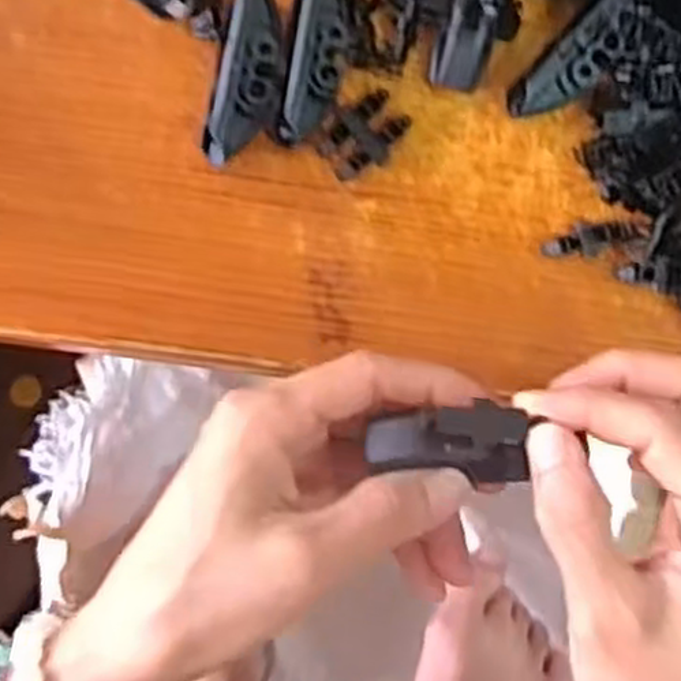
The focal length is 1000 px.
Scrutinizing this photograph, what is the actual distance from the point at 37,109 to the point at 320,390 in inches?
6.58

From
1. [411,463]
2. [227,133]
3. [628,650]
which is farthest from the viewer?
[227,133]

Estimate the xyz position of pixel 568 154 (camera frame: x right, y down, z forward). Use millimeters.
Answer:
(89, -72, 382)

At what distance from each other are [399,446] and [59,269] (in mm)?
148

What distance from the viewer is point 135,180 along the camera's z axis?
14.59 inches

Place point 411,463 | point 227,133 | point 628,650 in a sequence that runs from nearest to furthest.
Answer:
point 628,650 → point 411,463 → point 227,133

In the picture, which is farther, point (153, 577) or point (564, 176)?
point (564, 176)

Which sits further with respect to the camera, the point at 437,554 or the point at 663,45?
the point at 663,45

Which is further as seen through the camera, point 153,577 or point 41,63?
point 41,63

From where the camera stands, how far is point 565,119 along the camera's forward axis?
1.256ft

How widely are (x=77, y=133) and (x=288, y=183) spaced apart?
0.081 m

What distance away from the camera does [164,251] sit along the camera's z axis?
36.9 cm

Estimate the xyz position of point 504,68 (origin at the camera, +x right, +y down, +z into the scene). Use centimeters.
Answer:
(6.4, -10.7, 38.3)

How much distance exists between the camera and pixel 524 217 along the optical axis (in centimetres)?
37.7

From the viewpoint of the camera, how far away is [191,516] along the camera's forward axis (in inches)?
11.08

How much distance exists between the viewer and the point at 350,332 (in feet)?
1.212

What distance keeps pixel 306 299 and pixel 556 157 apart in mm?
112

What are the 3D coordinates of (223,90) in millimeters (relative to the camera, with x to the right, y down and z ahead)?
(-42, -90, 354)

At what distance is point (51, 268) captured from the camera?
365mm

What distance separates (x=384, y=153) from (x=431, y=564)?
15.3cm

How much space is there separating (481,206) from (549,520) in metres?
0.143

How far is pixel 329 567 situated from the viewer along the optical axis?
274mm

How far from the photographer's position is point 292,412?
289 mm
